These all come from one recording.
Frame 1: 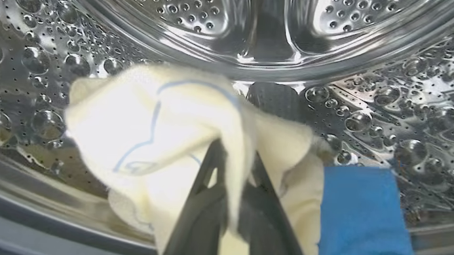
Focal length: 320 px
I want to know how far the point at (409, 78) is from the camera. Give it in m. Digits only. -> 0.324
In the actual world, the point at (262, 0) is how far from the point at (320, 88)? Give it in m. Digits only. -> 0.126
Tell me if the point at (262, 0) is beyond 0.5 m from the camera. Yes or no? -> No
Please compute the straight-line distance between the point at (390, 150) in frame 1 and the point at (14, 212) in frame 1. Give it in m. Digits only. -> 0.289
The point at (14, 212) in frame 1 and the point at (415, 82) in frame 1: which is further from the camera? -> point at (415, 82) in frame 1
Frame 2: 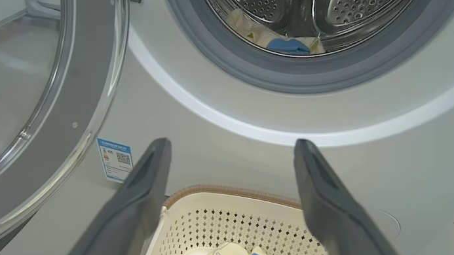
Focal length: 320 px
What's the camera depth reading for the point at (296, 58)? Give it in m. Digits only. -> 0.426
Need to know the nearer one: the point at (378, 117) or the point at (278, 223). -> point at (378, 117)
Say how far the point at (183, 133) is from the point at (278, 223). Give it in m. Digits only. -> 0.208
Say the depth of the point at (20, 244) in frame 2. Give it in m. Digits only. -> 0.572
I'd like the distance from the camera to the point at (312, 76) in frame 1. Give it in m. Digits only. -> 0.393
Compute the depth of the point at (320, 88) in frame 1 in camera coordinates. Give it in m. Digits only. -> 0.384
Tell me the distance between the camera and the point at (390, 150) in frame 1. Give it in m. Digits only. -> 0.296
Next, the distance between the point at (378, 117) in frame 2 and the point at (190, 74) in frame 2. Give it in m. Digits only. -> 0.260
